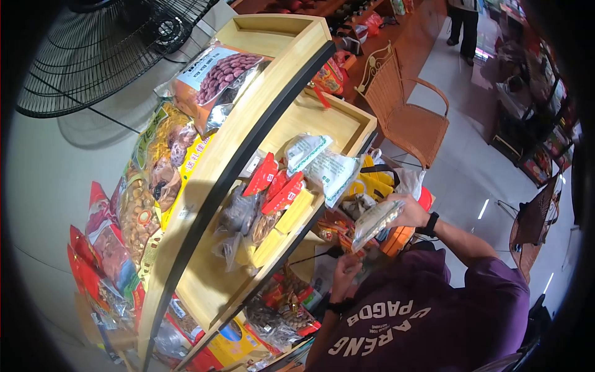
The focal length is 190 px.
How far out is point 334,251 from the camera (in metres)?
0.928

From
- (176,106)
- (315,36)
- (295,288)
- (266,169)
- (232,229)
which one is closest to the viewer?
(315,36)

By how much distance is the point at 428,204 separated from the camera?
25.12 inches

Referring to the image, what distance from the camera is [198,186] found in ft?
0.972

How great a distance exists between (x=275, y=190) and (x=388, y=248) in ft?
1.833

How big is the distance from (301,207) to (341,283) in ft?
0.893

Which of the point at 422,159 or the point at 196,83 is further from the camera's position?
the point at 422,159

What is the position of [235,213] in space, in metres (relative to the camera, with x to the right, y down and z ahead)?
(-0.202, 0.102, 0.605)

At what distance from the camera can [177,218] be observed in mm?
298

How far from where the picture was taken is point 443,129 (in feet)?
3.310

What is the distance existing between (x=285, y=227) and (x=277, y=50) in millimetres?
480

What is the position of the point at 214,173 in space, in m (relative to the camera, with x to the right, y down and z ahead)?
(-0.145, -0.016, 0.311)

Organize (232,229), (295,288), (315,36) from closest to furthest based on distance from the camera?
(315,36), (232,229), (295,288)

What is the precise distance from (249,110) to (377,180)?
563 millimetres

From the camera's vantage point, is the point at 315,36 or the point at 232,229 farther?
the point at 232,229

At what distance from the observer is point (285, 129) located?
73.3 centimetres

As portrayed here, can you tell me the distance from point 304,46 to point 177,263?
0.530 metres

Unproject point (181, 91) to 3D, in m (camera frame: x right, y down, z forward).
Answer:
(-0.228, -0.180, 0.293)

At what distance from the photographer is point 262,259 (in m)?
0.581

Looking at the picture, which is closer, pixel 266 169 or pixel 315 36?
pixel 315 36

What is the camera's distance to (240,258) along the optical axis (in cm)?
58.6

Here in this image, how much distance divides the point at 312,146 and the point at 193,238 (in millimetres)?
375

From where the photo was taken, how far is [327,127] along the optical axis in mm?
667
